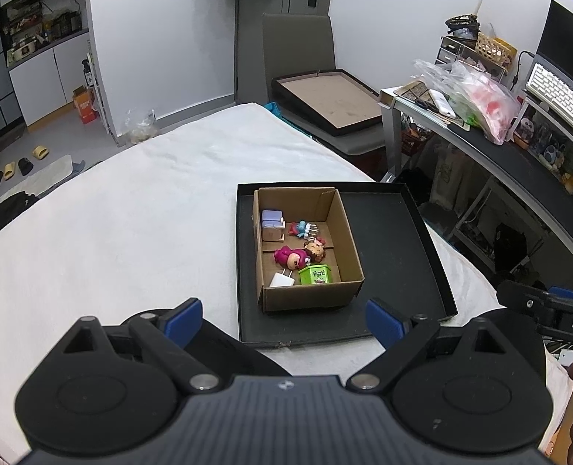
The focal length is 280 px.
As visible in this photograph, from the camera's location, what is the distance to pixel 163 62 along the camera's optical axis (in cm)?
133.6

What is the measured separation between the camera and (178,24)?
1215 millimetres

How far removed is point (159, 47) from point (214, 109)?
2.205ft

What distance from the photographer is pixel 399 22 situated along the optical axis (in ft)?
2.542

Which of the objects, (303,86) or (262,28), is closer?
(262,28)

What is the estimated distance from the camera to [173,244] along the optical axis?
1.736ft

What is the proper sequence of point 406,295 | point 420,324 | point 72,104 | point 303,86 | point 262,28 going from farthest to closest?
point 72,104 > point 303,86 > point 262,28 > point 406,295 > point 420,324

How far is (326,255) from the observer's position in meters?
0.534

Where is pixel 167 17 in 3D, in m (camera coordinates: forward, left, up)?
(1.135, 0.698, 1.276)

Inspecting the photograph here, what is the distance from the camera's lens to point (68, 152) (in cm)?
144.8

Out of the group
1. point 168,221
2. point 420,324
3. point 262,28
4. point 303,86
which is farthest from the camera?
point 303,86

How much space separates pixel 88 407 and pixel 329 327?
0.448 metres

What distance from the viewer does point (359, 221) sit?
0.603 meters

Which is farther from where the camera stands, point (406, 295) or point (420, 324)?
point (406, 295)

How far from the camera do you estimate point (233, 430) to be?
4.3cm

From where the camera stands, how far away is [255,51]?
4.802 ft

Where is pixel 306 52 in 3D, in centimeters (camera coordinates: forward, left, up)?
(99.4, -8.5, 77.0)

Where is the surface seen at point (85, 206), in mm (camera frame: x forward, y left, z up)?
(574, 521, 70)

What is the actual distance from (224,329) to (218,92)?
1.830 metres

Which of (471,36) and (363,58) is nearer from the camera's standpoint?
(471,36)

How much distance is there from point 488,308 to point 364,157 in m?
0.609

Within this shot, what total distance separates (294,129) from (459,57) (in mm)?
574

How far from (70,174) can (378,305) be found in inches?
73.13
